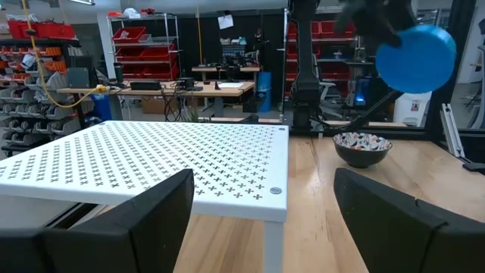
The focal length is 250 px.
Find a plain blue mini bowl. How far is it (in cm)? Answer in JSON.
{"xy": [414, 67], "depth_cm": 40.6}
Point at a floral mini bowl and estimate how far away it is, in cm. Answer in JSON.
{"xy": [361, 156], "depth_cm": 50.5}
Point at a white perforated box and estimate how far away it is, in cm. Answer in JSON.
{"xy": [100, 165], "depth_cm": 25.7}
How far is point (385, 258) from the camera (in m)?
0.076
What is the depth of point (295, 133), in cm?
76.0
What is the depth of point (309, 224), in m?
0.371
